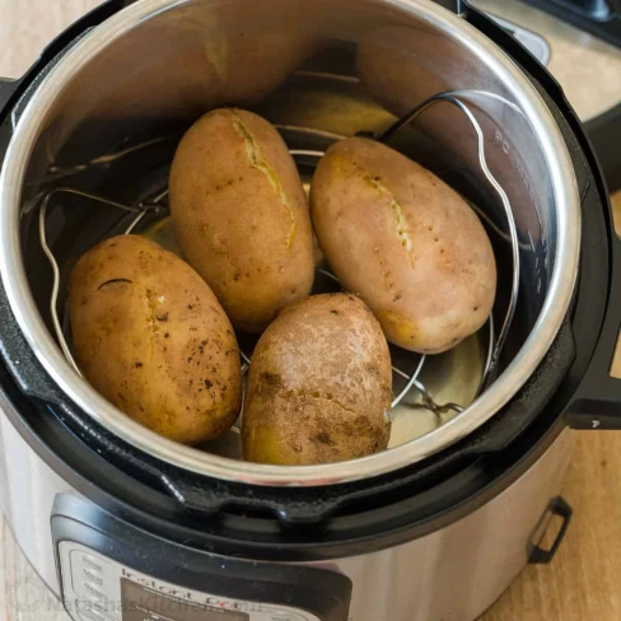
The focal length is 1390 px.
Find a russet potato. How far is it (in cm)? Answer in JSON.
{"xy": [242, 215], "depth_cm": 57.1}
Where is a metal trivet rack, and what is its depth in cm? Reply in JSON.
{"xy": [163, 210], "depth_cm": 65.2}
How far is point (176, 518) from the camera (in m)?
0.479
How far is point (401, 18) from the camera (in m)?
0.579
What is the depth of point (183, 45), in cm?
59.2
